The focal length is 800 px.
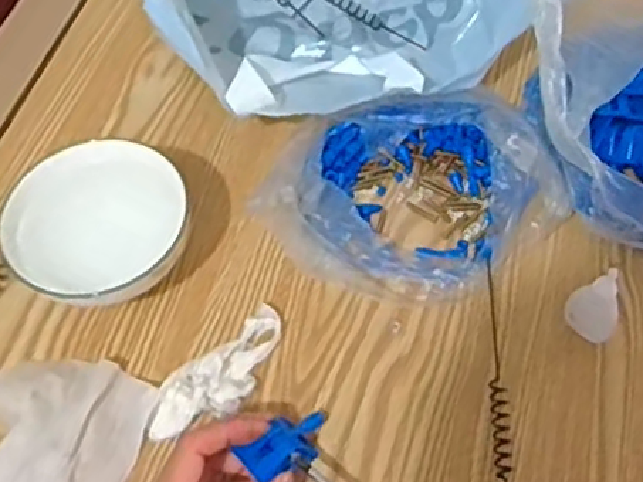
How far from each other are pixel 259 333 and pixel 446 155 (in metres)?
0.19

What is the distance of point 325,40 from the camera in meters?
0.66

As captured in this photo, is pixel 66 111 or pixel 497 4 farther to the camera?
pixel 66 111

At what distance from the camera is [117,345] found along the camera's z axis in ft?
1.84

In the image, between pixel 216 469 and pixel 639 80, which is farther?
pixel 639 80

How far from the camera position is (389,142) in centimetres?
58.9

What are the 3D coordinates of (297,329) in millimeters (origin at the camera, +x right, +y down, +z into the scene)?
(-14, 58, 553)

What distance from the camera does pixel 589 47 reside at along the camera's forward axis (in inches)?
21.69

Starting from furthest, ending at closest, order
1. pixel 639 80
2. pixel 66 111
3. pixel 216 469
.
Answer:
pixel 66 111 > pixel 639 80 > pixel 216 469

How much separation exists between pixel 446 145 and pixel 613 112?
12.9cm

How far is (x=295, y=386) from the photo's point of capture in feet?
1.75

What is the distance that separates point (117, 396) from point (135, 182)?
0.442 ft

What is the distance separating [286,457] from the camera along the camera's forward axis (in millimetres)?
487

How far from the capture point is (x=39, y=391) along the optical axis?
544 mm

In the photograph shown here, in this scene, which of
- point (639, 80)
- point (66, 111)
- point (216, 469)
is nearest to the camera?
point (216, 469)

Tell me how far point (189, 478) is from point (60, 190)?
211mm

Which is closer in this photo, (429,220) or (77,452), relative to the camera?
(77,452)

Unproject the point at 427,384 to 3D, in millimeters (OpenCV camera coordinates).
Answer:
(71, 93, 527)

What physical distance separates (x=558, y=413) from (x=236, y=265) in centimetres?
24.2

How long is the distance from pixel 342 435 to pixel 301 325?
79 mm

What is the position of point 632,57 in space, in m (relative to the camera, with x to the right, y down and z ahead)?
(0.226, -0.134, 0.544)

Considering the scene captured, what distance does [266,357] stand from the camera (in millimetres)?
544

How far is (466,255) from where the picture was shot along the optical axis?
22.32 inches
